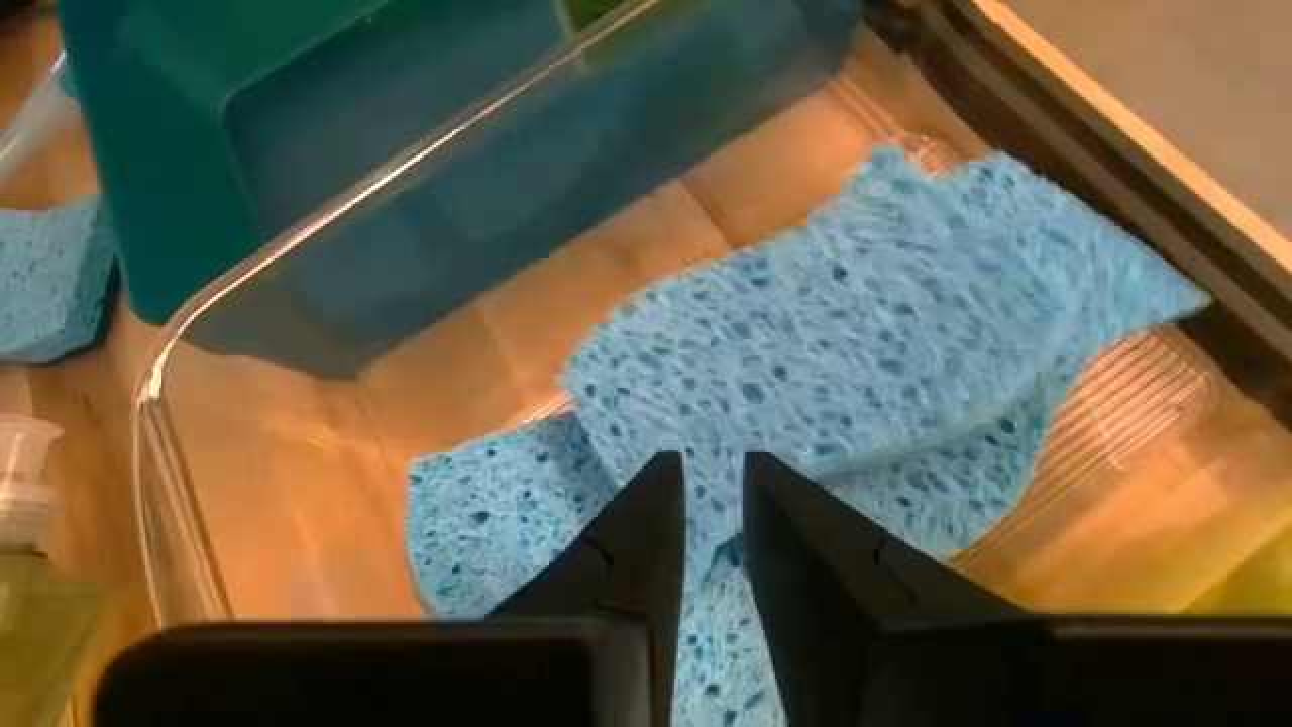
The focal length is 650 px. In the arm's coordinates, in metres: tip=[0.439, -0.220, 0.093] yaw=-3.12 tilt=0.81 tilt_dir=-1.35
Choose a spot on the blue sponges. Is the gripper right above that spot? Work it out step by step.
Blue sponges: at (869, 384)
Where the gripper would land: (758, 555)
Gap right in the picture ≈ 0.031 m
Gap up in the picture ≈ 0.029 m
Picture right, in the arm's axes = (cos(yaw), sin(yaw)) = (cos(-3.12), sin(-3.12)) = (-1.000, -0.022)
Picture up, in the arm's axes = (-sin(yaw), cos(yaw)) = (0.022, -1.000)
Move = gap right * picture right + gap up * picture up = 0.031 * (-1.000, -0.022) + 0.029 * (0.022, -1.000) = (-0.030, -0.030) m
Goal = tip + move = (0.439, -0.220) + (-0.030, -0.030) = (0.409, -0.250) m
Distance to move = sqrt((-0.030)^2 + (-0.030)^2) = 0.042 m
Lined up (within 0.02 m)? 0.042 >= 0.02, so no
